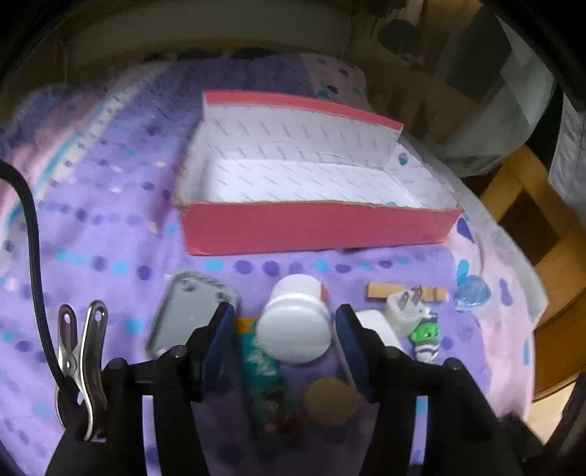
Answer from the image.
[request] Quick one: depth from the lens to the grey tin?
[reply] 12.8 cm
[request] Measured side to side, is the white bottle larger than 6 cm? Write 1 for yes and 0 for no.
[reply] 0
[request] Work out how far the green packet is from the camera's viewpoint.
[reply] 11.8 cm
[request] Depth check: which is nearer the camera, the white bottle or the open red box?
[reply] the white bottle
